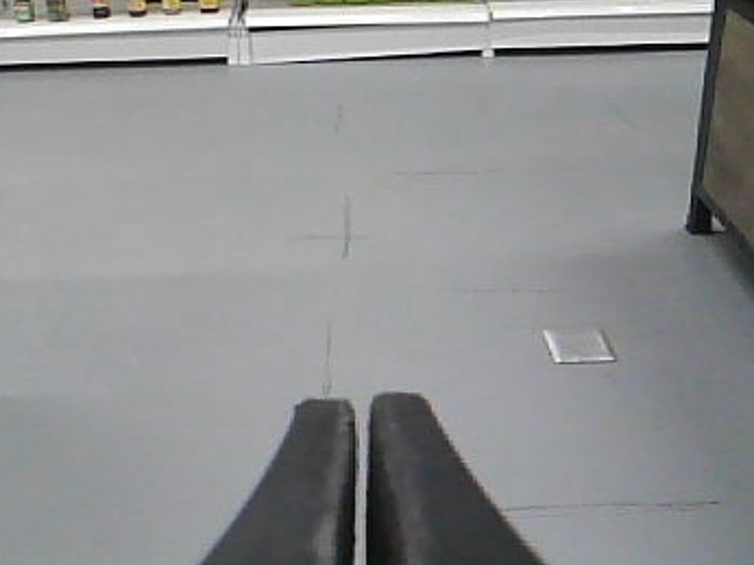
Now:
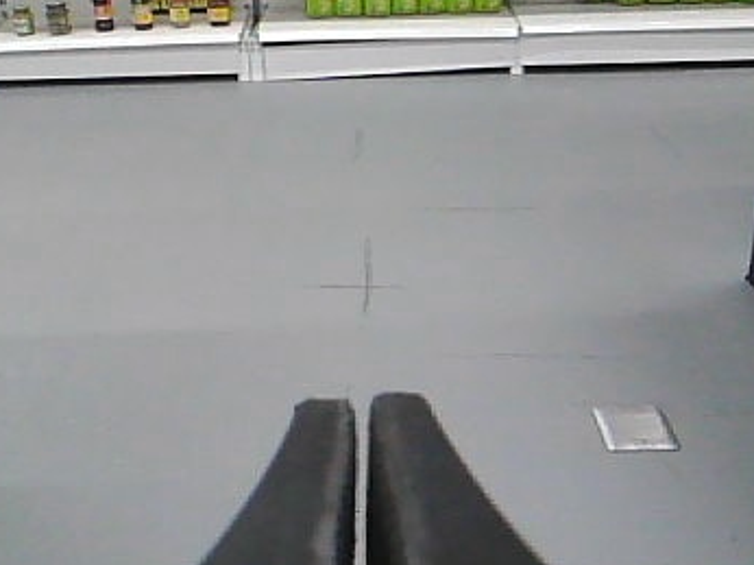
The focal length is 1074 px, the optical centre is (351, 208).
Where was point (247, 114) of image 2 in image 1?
[236, 94]
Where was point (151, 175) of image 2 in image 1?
[147, 146]
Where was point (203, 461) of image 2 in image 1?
[201, 376]
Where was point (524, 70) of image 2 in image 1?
[494, 53]
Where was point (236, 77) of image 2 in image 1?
[225, 60]
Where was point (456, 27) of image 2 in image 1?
[431, 13]
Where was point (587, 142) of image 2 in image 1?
[550, 116]
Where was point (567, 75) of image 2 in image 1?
[534, 57]
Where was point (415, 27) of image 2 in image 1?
[392, 13]
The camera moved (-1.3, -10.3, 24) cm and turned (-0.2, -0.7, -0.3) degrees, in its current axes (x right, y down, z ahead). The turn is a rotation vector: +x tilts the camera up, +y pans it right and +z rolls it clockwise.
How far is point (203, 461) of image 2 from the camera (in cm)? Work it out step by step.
In image 1: (201, 376)
Lens distortion: small
With the camera's turn undone = (201, 376) rotated by (0.2, 0.7, 0.3) degrees = (214, 371)
Disparity in y = 371 - 461 = -90 px
Pixels from centre = 371 - 208 = 163 px
Depth = (focal length × move down - pixels from centre × move ahead) / disparity = (1074 × (-10.3) - 163 × 24) / (-90) = (-11062.2 - 3912) / (-90) = -14974.2 / (-90) = 166.4 cm
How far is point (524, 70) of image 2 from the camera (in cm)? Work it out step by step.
In image 1: (494, 53)
Lens distortion: small
With the camera's turn undone = (494, 53) rotated by (0.2, 0.7, 0.3) degrees = (508, 50)
Disparity in y = 50 - 70 = -20 px
Pixels from centre = 50 - 208 = -158 px
Depth = (focal length × move down - pixels from centre × move ahead) / disparity = (1074 × (-10.3) - (-158) × 24) / (-20) = (-11062.2 - (-3792)) / (-20) = -7270.2 / (-20) = 363.5 cm
